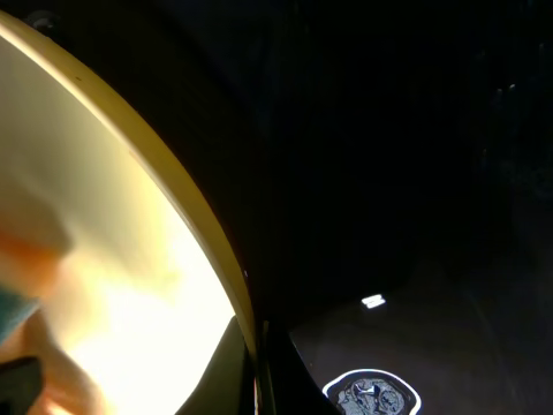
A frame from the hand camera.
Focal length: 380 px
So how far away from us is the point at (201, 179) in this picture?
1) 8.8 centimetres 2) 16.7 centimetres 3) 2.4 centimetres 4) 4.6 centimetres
1)

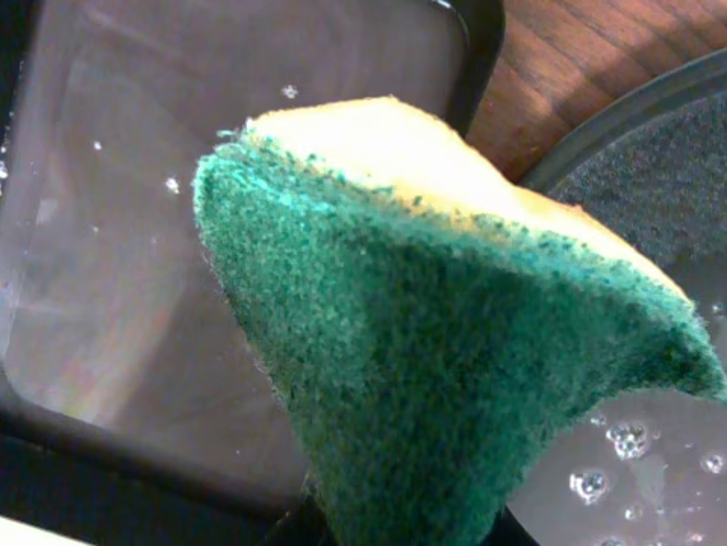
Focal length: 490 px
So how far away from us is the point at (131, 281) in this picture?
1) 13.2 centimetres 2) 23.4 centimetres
2)

